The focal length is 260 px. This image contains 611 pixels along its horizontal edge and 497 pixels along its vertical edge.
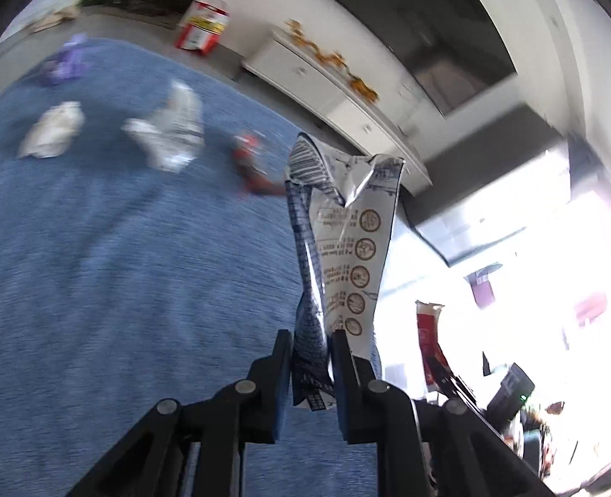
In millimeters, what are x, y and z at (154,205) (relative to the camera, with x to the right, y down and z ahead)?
(-135, -41, 203)

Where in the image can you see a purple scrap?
(64, 64)

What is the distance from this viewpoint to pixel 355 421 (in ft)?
0.214

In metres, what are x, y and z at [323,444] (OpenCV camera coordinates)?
(0.016, 0.188, 0.198)

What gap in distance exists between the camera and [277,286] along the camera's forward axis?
10.14 inches

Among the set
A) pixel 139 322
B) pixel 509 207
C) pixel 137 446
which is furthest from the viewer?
pixel 509 207

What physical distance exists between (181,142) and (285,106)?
1.585 meters

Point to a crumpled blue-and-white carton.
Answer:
(341, 238)

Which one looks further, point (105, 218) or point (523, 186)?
point (523, 186)

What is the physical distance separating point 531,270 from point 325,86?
367.0 cm

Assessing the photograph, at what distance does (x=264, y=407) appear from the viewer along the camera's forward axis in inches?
2.73

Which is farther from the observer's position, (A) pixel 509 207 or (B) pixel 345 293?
(A) pixel 509 207

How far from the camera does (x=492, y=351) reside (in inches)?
110.35

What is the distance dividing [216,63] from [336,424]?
183.6 cm

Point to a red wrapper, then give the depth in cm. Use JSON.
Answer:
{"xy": [252, 166], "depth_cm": 29.6}

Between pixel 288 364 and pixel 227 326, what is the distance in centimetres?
11.8

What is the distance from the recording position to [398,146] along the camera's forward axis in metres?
1.783

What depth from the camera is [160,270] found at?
18.4 cm

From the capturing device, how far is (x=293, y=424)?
192mm

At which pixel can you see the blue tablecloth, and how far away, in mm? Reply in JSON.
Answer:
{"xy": [126, 259], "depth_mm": 167}

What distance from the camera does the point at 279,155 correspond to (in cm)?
36.4
